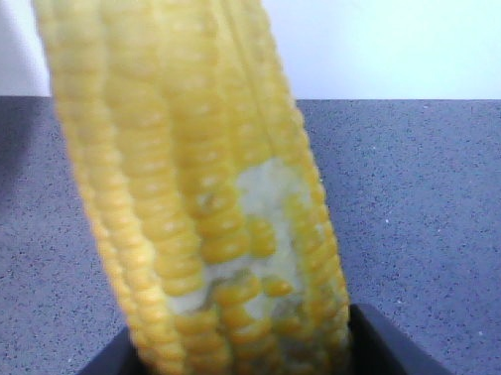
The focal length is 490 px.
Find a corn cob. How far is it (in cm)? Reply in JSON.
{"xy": [197, 179], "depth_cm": 8.3}
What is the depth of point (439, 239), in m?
0.47
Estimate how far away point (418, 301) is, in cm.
44.0
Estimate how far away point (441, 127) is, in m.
0.53
